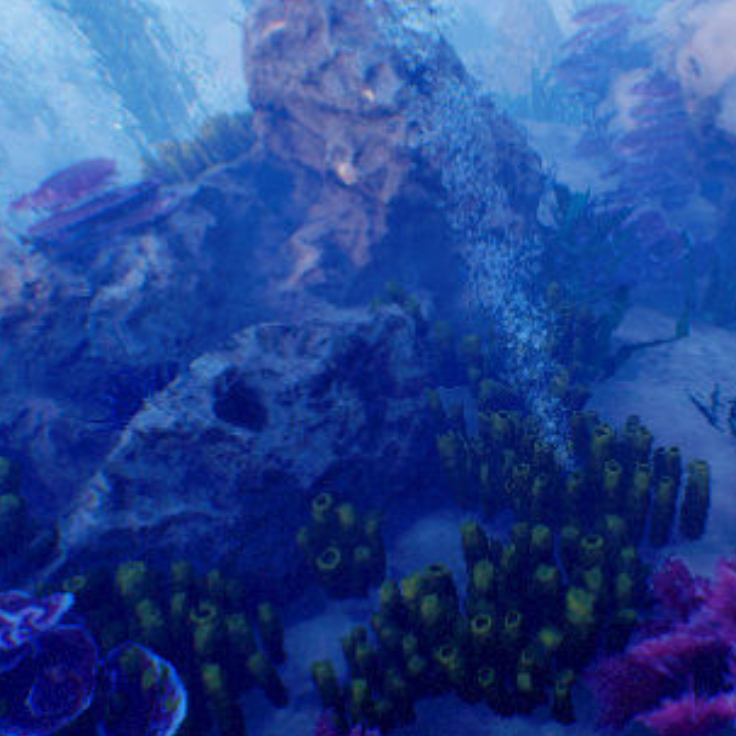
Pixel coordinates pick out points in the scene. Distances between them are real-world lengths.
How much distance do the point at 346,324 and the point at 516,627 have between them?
2843 millimetres

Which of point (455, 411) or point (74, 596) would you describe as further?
point (455, 411)

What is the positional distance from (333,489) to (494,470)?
1.19 metres

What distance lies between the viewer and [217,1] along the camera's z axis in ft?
111

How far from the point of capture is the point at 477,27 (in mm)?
21481

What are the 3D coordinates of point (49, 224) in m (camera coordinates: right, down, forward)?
(-2.82, -1.31, 7.96)

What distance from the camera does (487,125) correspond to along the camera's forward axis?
28.0 feet

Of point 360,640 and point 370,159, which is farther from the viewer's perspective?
point 370,159

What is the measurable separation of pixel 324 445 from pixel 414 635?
178 centimetres

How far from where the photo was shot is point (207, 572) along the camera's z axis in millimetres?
5143

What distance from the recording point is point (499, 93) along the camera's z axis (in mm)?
17137

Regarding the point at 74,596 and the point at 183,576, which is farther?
the point at 183,576

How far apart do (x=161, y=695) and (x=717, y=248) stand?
8.40m

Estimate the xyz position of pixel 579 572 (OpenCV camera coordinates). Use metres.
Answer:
(1.31, 1.26, 4.57)

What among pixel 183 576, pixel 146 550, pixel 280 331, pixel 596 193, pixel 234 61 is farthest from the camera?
pixel 234 61

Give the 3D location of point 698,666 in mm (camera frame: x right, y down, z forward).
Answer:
(1755, 1590, 3815)

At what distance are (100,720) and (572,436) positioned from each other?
3505 millimetres

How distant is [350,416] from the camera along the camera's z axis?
5818 mm

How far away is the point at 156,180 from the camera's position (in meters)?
8.44

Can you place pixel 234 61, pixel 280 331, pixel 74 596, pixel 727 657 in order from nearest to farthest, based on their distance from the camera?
pixel 727 657
pixel 74 596
pixel 280 331
pixel 234 61

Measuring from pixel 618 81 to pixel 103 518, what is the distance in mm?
10366

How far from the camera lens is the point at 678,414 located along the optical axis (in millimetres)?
6911

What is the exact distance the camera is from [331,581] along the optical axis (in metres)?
5.26
